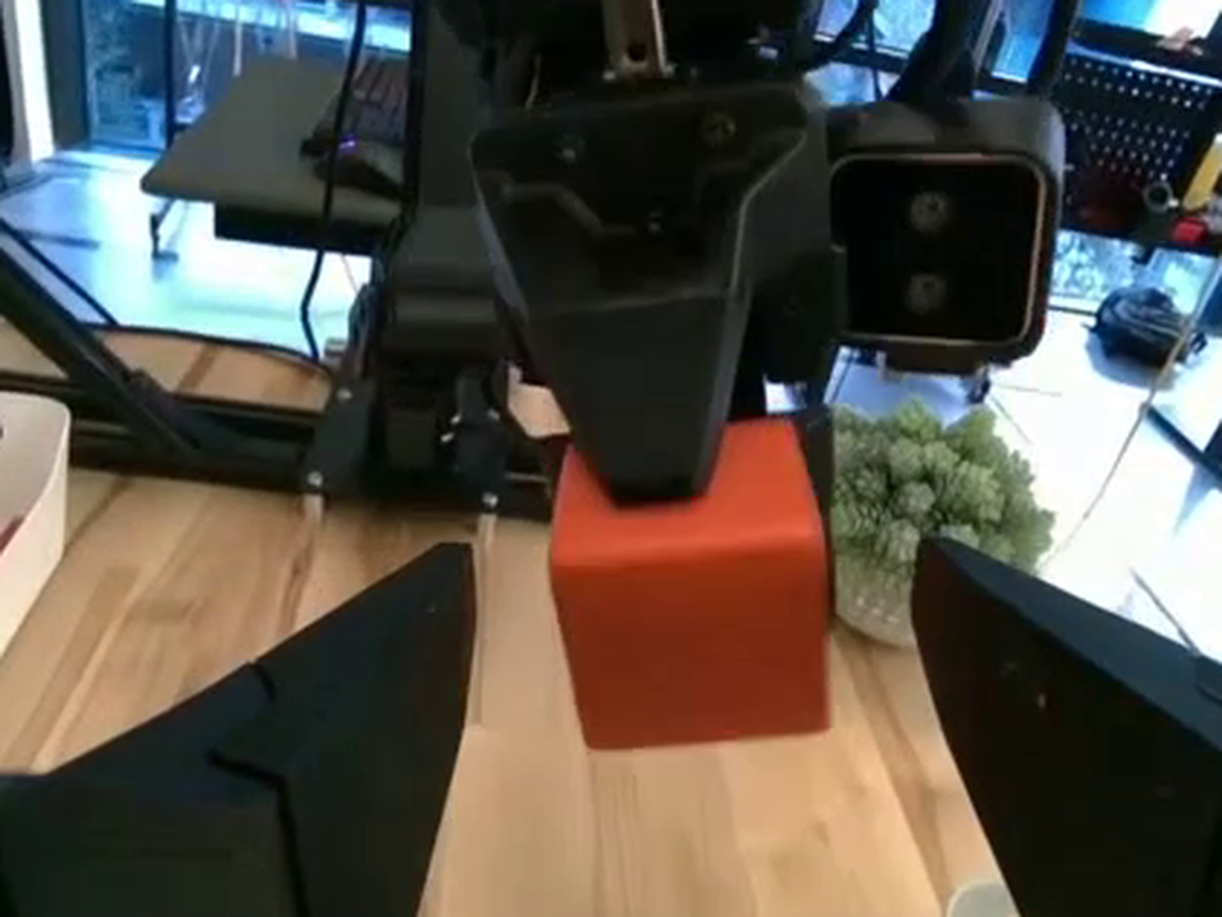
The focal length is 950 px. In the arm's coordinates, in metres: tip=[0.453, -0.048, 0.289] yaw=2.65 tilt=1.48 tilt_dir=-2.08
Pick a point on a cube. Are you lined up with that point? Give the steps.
Cube: at (683, 590)
Going straight down, the gripper lands at: (709, 577)
Error right in the image: about -0.003 m
Error up in the image: about -0.001 m
Image right, in the arm's axes = (cos(yaw), sin(yaw)) = (cos(2.65), sin(2.65)) = (-0.882, 0.472)
Image up, in the arm's axes = (-sin(yaw), cos(yaw)) = (-0.472, -0.882)
Move = error right * image right + error up * image up = -0.003 * (-0.882, 0.472) + (-0.001) * (-0.472, -0.882) = (0.003, -0.001) m
Target = tip + move = (0.453, -0.048) + (0.003, -0.001) = (0.456, -0.049) m
Distance to move = sqrt(0.003^2 + (-0.001)^2) = 0.003 m
Lined up (within 0.02 m)? 0.003 < 0.02, so yes
